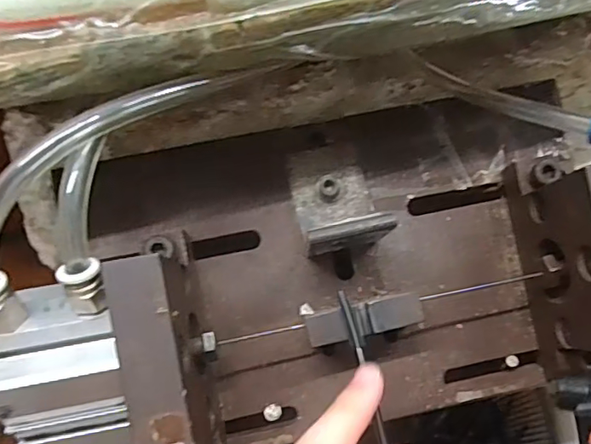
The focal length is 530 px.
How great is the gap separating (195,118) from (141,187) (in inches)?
1.98

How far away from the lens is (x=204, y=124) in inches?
11.05

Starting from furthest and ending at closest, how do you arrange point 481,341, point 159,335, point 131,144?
point 131,144 > point 481,341 > point 159,335

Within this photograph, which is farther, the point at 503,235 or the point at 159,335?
the point at 503,235

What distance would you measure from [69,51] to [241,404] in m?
0.157

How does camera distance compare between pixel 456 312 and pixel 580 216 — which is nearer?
pixel 580 216

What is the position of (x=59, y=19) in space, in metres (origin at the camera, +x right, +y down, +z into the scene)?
(-0.073, -0.061, 0.185)

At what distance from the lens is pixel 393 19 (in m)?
0.197

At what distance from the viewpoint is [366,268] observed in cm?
25.3

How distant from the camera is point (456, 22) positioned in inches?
7.87

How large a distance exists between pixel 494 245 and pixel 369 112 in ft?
0.294

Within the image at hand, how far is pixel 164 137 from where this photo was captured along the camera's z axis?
0.278 metres

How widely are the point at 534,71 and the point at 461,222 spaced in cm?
9.7

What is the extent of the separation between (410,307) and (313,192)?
0.072 meters

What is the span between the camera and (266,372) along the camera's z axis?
24.5cm

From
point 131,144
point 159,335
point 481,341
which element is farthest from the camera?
point 131,144

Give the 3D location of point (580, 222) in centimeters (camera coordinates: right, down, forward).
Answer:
(11.0, 0.1, 19.7)

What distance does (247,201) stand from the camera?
26.0 centimetres

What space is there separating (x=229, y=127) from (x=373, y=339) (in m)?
0.128

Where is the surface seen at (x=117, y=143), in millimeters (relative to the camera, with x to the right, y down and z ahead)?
(-86, -36, 278)

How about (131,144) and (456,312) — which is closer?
(456,312)

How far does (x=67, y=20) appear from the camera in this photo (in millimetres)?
185

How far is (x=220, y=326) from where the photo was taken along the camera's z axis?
0.806ft
